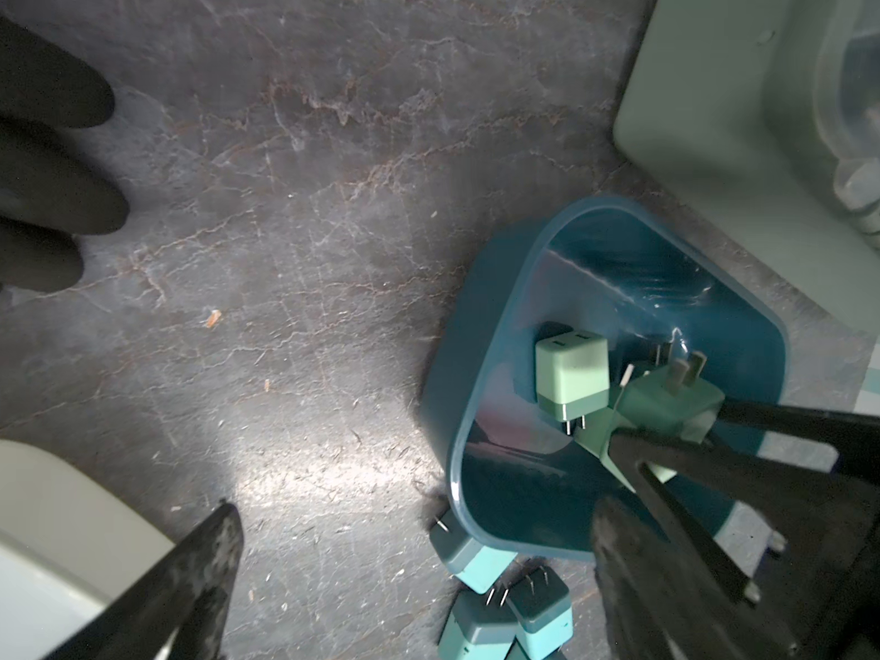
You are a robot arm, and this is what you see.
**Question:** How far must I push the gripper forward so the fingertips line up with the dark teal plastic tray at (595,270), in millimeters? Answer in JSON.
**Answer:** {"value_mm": 173}

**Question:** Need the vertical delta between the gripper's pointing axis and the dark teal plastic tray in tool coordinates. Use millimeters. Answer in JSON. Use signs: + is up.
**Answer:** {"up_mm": 7}

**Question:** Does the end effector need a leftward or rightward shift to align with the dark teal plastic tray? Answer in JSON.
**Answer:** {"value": "right"}

